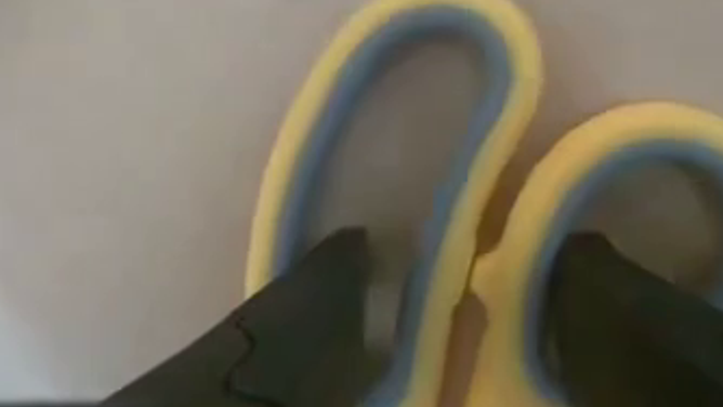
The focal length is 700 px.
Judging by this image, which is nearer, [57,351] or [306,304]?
[306,304]

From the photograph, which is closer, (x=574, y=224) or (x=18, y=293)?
(x=574, y=224)

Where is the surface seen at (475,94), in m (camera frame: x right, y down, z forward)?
(0.017, -0.016, 0.103)

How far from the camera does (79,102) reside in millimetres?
116

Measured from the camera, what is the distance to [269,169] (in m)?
0.108

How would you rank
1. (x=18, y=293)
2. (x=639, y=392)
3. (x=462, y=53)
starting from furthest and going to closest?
1. (x=18, y=293)
2. (x=462, y=53)
3. (x=639, y=392)

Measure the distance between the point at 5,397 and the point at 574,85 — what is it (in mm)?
109

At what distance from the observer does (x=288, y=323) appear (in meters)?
0.074

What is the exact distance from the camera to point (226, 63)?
0.112 m

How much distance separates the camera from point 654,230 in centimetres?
10.3

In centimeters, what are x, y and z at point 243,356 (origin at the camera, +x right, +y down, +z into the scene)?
(-1.1, 1.4, 6.7)

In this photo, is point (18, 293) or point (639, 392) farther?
point (18, 293)

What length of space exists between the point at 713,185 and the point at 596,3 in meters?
0.032

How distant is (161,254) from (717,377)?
0.086 meters

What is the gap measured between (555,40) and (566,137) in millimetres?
16

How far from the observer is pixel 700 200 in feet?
0.331

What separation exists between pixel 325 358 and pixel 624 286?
37 mm

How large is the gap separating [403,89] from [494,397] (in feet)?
0.157

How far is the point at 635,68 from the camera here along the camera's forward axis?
103 mm

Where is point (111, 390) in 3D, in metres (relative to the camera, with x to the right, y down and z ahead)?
(-0.042, 0.031, 0.123)

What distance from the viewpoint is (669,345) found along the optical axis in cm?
7.0

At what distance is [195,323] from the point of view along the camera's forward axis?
0.119m

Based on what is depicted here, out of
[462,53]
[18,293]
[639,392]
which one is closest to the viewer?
[639,392]
